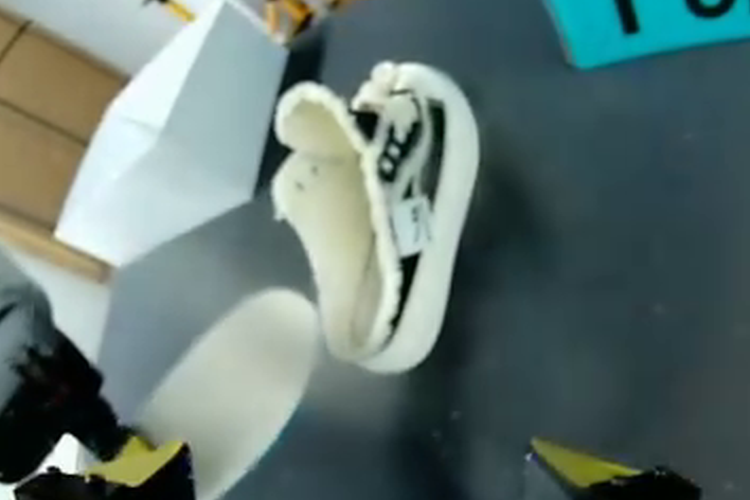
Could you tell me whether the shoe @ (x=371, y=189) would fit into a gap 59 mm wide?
no
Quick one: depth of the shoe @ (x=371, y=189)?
roughly 10.2 in
